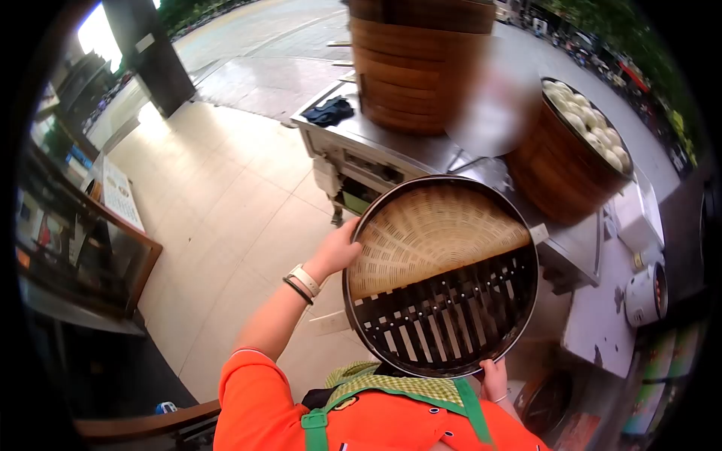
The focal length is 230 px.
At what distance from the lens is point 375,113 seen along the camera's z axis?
689 millimetres

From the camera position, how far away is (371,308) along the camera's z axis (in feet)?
1.474

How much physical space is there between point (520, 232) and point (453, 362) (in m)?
0.312

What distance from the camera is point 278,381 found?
231mm

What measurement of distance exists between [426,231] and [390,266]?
0.352 feet

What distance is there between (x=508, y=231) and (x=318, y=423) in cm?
46.9

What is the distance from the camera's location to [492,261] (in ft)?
1.466

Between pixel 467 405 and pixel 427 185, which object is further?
pixel 427 185

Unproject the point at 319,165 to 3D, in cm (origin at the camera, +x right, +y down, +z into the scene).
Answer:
(-19.3, -27.1, 88.1)

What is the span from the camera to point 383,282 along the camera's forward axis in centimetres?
42.0

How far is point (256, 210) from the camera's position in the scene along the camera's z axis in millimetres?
1518

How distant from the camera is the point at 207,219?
1.528m

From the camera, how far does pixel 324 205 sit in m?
1.516

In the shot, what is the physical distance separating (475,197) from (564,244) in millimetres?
376

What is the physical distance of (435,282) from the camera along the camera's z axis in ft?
1.488

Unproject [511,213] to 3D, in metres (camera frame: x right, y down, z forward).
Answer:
(0.319, -0.043, 0.440)

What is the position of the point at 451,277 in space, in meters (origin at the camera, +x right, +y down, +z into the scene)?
(0.174, 0.092, 0.452)

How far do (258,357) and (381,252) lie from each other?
11.50 inches

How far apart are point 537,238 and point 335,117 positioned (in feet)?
2.324
